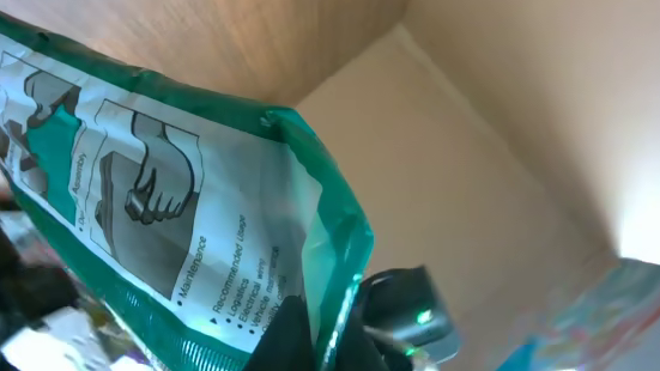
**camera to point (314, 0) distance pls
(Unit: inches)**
Approx. 22.4 in

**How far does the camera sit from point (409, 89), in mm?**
Approx. 933 mm

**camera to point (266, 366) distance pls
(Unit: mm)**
Approx. 61 mm

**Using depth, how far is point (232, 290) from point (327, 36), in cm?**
Approx. 68.2 cm

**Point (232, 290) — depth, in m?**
Approx. 0.104 m

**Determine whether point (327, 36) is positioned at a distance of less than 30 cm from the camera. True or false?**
False

